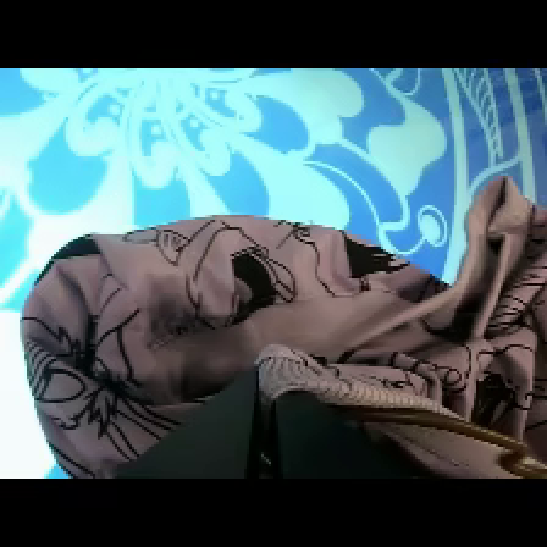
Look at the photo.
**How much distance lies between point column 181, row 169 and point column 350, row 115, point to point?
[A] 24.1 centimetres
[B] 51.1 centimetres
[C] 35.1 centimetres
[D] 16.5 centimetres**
[D]

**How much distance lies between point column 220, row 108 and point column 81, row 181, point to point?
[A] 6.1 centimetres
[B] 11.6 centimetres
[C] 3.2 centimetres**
[B]

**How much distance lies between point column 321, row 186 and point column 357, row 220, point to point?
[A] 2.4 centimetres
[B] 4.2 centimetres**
[B]

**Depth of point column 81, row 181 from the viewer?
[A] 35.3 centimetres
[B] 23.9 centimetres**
[A]

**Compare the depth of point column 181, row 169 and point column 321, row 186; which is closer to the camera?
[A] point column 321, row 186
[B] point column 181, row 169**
[B]

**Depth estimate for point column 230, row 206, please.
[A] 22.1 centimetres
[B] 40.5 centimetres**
[B]

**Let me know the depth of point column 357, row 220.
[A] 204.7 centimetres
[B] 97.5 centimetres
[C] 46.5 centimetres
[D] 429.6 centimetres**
[C]

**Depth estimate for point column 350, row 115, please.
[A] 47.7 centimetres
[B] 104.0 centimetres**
[A]

